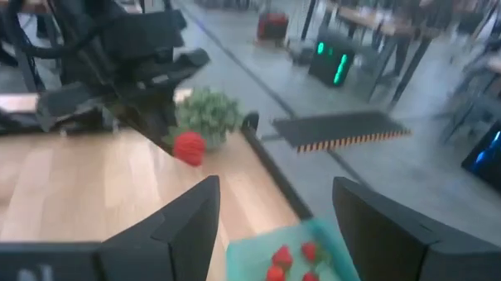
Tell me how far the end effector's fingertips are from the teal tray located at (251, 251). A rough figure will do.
33 centimetres

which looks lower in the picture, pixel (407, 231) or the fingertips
pixel (407, 231)

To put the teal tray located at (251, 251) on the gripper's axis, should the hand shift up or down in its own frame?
down

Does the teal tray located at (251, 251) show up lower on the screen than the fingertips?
yes

